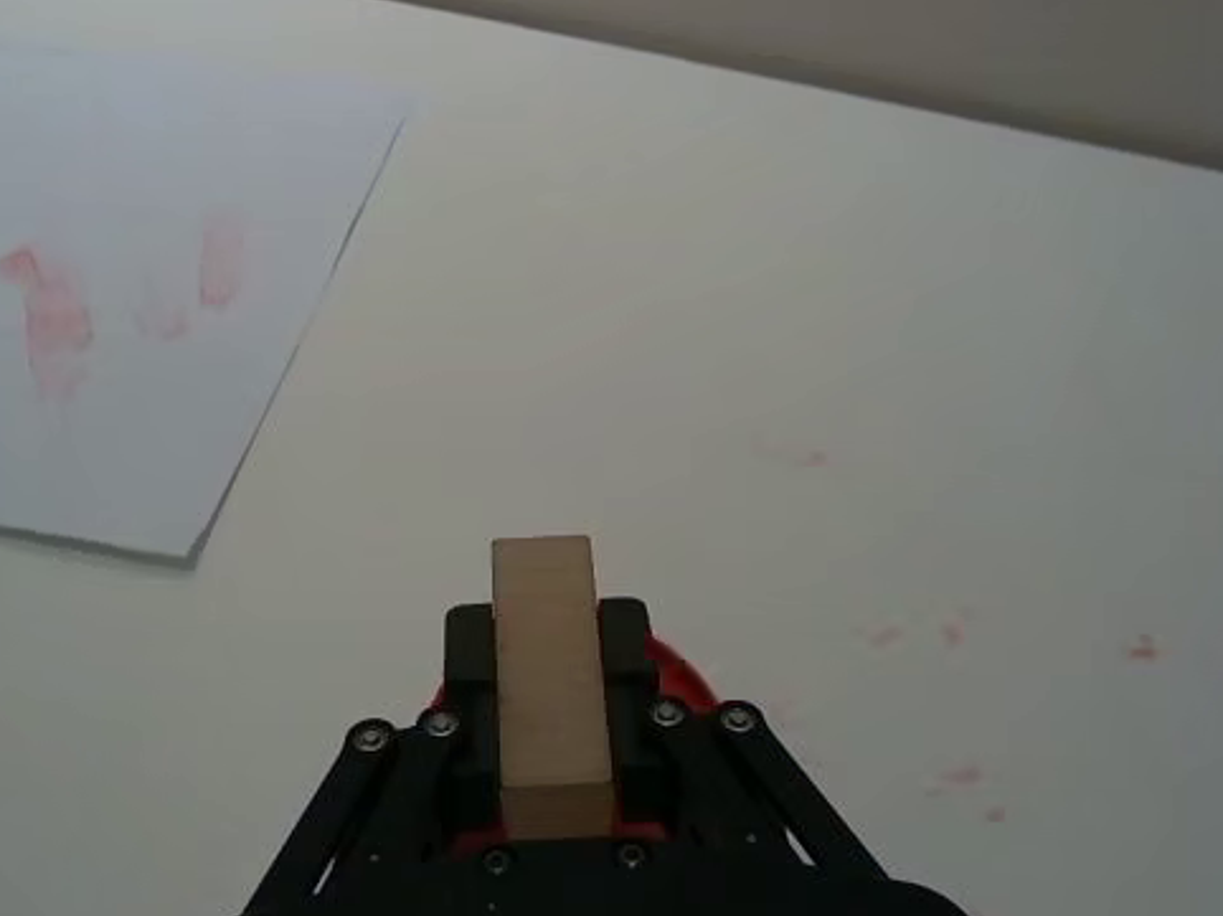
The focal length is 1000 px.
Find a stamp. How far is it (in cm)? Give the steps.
Position in the image: (546, 683)
Edges: (498, 690), (602, 685)
Span in pixels = √((602 - 498)² + (690 - 685)²) = 104 px
Actual span ≈ 1.6 cm
Distance = focal length · actual span / span in pixels = 1000 · 1.6 / 104 = 15.4 cm
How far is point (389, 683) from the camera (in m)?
0.216
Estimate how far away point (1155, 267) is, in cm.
32.7
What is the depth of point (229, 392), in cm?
27.0
